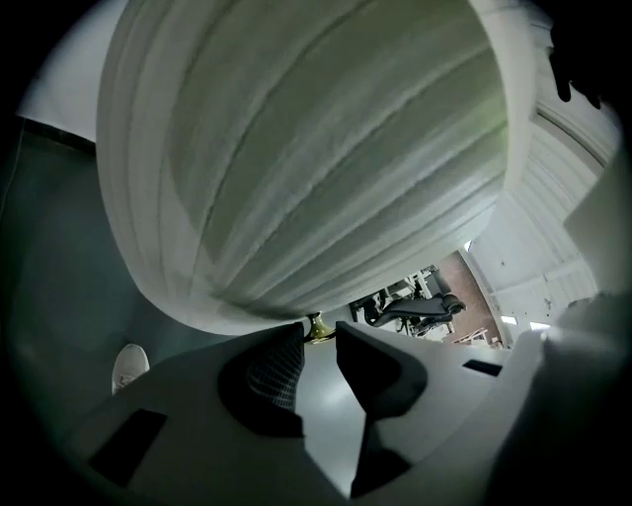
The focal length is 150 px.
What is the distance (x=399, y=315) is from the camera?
40.75 inches

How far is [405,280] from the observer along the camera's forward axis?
54.31 inches

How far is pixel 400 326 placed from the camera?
7.798ft

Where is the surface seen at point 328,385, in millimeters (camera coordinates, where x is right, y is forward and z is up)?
(65, 633, -720)

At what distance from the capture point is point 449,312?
825 millimetres

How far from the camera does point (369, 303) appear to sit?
3.728 feet

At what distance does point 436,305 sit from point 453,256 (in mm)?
4887

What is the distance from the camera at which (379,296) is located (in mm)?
1198

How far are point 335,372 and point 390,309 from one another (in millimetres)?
677

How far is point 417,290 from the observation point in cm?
319.9

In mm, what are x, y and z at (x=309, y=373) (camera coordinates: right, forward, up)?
(-33, 621, -609)

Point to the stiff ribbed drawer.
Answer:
[317, 148]

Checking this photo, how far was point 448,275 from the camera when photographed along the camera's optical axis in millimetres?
4133
